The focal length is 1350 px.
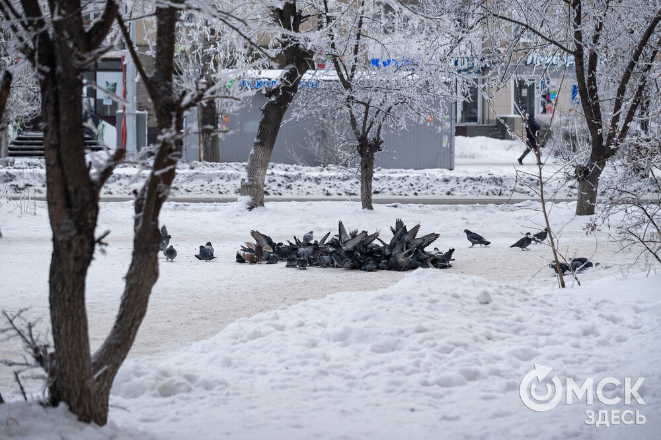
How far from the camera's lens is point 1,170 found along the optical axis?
37.8 metres

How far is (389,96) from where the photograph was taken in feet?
88.8

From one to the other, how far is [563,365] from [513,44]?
59.0ft

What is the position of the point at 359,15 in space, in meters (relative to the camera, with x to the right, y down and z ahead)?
(0.35, -2.46, 16.20)

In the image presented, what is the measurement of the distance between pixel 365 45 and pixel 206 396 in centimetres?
2354

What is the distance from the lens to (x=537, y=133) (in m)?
14.3

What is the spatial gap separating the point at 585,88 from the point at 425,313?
590 inches

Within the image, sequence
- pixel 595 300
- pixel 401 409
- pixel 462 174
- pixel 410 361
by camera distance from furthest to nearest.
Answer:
pixel 462 174, pixel 595 300, pixel 410 361, pixel 401 409

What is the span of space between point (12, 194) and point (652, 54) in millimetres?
16348

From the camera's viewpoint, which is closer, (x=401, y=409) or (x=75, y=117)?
(x=75, y=117)

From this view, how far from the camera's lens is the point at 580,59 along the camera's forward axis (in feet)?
76.0

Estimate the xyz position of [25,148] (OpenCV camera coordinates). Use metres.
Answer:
(-3.06, -0.71, 13.51)

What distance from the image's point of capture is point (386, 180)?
41000 millimetres

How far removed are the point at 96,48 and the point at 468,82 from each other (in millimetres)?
26147

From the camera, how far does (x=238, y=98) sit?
5578mm

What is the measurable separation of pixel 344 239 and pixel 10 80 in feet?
39.3

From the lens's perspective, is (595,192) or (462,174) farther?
(462,174)

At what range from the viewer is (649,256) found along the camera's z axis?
1639cm

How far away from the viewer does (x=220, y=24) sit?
761 cm

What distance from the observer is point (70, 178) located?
16.5ft

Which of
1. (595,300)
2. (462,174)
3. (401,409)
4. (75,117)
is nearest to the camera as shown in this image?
(75,117)

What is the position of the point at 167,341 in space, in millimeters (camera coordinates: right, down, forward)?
(-1212, 907, 10023)

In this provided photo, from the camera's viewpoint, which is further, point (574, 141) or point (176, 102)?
point (574, 141)
